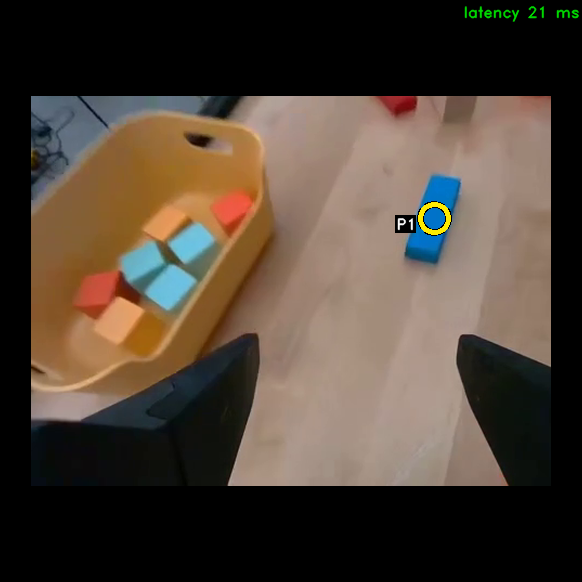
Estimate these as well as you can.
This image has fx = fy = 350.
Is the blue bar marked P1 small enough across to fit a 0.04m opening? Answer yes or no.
Yes
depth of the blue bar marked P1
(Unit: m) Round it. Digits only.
0.26
